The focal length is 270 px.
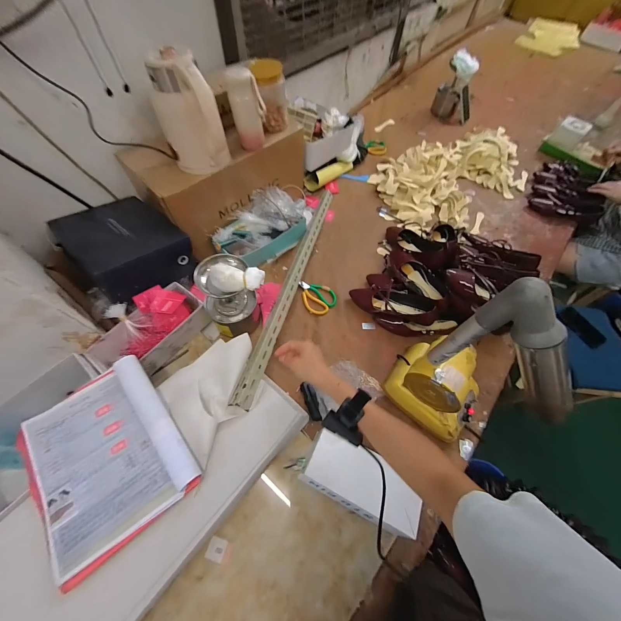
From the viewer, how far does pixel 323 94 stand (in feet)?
4.113

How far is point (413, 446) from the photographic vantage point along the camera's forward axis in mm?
378

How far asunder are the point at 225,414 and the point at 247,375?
93mm

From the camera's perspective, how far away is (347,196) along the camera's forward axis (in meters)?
1.117

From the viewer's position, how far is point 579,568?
0.186m

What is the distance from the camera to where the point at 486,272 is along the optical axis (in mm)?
780

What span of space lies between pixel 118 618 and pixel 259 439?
0.336m

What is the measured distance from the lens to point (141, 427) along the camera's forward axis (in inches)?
21.69

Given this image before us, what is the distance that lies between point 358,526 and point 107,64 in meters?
1.185

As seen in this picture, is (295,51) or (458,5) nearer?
(295,51)

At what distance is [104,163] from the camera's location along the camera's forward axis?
77.5 centimetres

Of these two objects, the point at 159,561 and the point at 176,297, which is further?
the point at 176,297

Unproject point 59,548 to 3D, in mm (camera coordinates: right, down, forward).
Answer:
(-426, 404, 464)

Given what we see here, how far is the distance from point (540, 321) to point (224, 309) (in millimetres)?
657

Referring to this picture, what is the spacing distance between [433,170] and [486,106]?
0.817m

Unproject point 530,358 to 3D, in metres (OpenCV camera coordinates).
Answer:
(0.316, 0.068, 0.391)

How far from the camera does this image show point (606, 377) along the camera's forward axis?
3.404 ft

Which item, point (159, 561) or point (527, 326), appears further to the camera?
point (159, 561)

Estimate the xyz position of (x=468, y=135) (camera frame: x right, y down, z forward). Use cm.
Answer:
(78.8, -87.1, 136.1)

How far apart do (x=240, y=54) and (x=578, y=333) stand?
155.2cm

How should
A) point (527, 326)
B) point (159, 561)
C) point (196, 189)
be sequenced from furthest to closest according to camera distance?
point (196, 189) > point (159, 561) > point (527, 326)

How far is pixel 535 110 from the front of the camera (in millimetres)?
1503

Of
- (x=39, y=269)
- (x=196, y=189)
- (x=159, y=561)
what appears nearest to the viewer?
(x=159, y=561)
